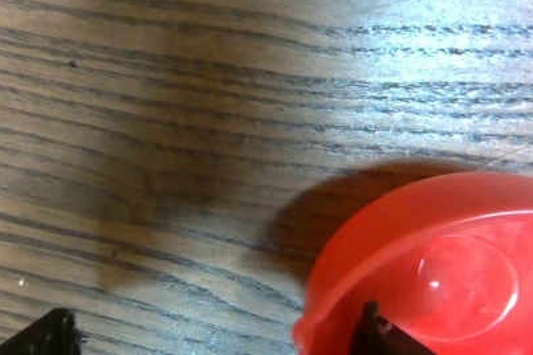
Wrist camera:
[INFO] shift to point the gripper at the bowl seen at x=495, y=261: right 5.9 centimetres / up 1.7 centimetres
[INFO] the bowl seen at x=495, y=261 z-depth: 9.0 centimetres
